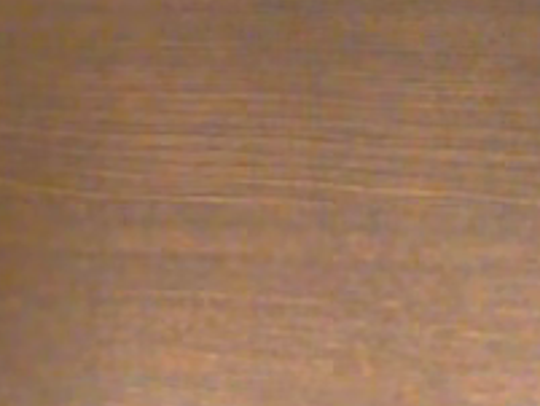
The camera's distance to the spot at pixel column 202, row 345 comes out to 412 mm.
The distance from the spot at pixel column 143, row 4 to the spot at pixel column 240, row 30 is 52 mm.
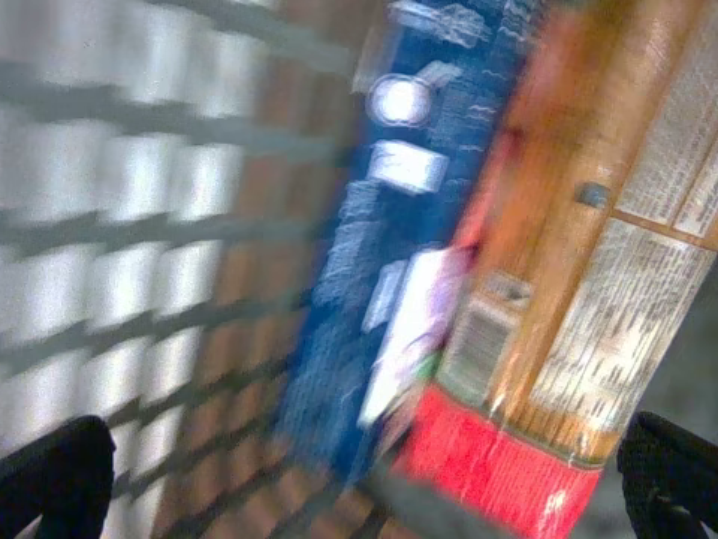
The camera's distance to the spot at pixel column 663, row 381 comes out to 207 mm.
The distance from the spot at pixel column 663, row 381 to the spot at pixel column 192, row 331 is 201 mm.
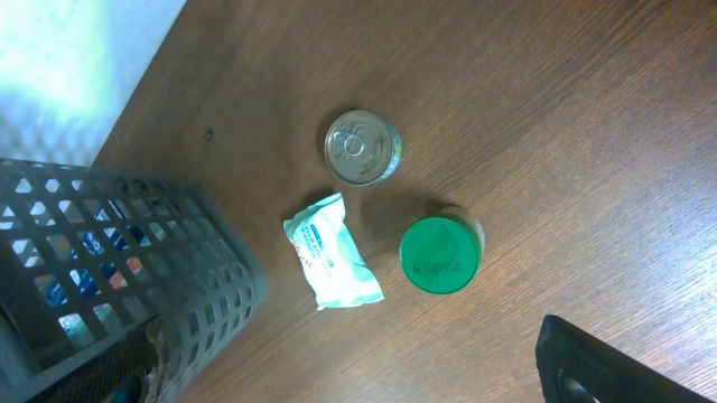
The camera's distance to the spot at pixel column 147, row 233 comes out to 367 mm.
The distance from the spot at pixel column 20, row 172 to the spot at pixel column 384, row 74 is 346 mm.
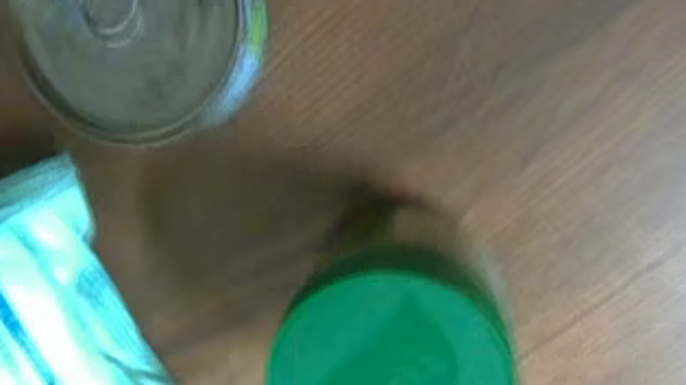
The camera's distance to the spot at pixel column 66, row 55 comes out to 225 mm.
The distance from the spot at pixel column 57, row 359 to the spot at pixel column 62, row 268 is 31 mm.
